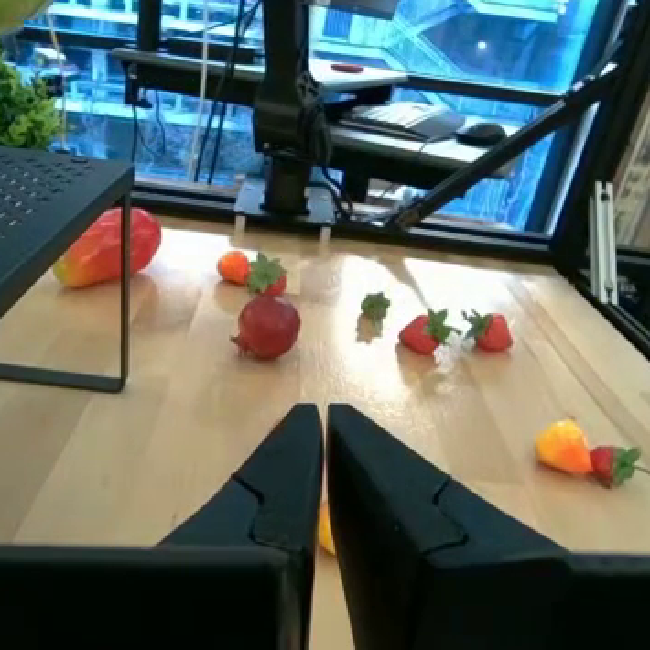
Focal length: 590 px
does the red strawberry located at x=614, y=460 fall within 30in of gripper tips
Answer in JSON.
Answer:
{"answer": true}
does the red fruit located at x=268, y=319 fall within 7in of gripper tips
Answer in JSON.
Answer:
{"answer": false}
